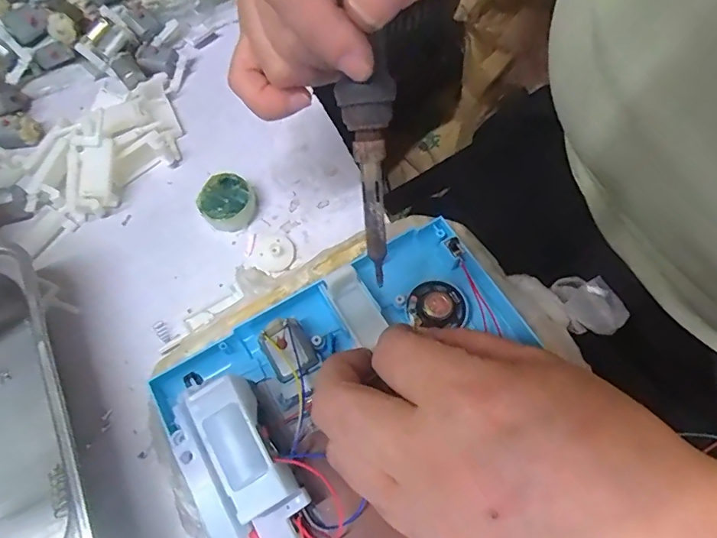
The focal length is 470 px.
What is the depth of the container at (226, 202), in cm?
29.0
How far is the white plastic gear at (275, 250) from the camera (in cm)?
28.2
